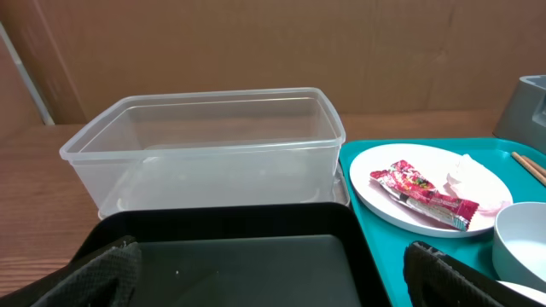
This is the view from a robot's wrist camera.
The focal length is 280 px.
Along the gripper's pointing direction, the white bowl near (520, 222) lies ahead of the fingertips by 14.9 cm.
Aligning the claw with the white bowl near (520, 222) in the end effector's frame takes 25.0 cm right and 11.1 cm down.
